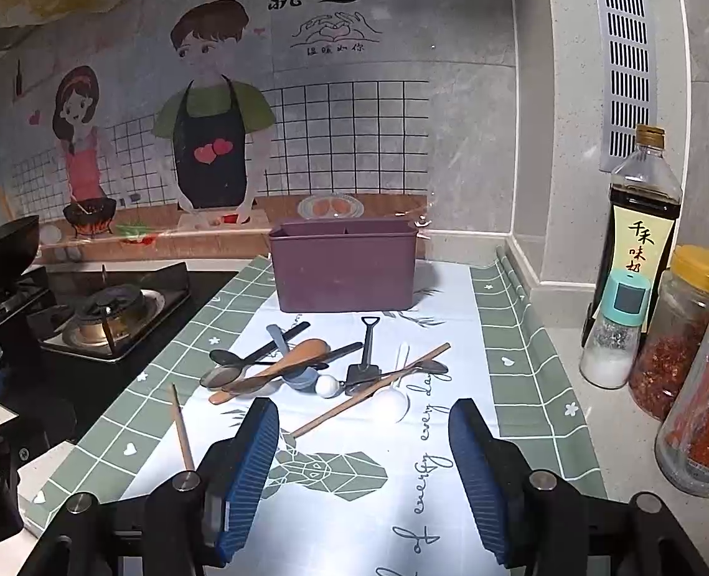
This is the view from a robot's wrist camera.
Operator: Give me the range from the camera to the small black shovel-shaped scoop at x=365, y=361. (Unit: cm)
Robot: 40.6 centimeters
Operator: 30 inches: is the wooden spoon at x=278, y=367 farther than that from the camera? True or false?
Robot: false
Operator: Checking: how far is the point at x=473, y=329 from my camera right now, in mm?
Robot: 452 millimeters
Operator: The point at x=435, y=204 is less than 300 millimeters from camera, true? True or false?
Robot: false
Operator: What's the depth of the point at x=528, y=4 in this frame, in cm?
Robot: 38.9 centimeters
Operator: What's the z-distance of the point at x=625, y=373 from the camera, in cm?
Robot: 31.7 centimeters
